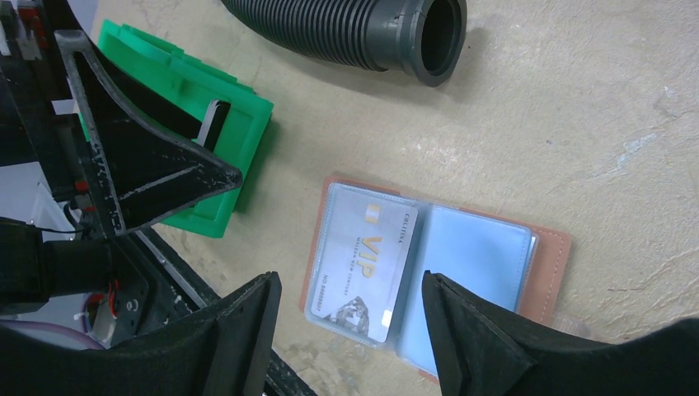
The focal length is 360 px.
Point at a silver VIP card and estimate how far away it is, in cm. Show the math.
Position in the image: (365, 237)
Opposite edges: (342, 330), (375, 192)
Size in pixels = sqrt((375 - 342)^2 + (330 - 192)^2) = 142 px
True size: about 9.0 cm
Distance = focal length * true size / size in pixels = 360 * 9.0 / 142 = 22.8 cm
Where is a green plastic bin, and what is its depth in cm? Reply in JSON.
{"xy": [185, 73], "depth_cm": 24.9}
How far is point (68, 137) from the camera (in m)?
0.18
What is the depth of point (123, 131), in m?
0.18
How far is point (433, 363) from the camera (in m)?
0.20
